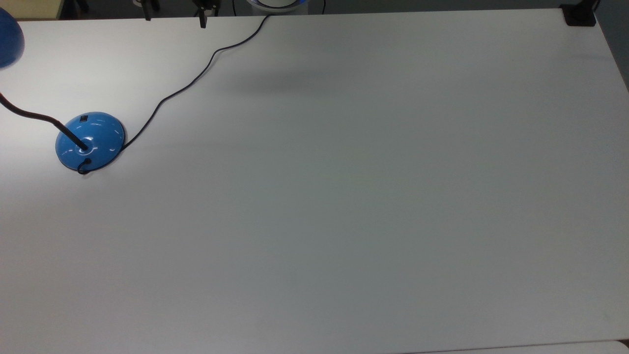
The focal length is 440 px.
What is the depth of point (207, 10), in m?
0.645
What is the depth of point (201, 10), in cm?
63.9
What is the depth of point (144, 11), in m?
0.649
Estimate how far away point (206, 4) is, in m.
0.635
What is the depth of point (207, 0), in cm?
63.3
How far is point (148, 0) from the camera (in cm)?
65.4
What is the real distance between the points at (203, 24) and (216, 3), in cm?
5.2
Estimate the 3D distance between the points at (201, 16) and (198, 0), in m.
0.033
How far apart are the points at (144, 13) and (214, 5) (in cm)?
11.0
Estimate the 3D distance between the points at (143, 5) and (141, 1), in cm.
0.6
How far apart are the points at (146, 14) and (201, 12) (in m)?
0.086
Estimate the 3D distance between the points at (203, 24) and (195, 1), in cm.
4.5
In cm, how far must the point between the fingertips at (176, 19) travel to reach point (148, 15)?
4.0
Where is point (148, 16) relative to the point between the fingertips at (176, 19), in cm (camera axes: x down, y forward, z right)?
0.1, -1.6, -3.7
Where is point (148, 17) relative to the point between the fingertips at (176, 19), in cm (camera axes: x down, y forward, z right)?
0.2, -1.5, -3.7
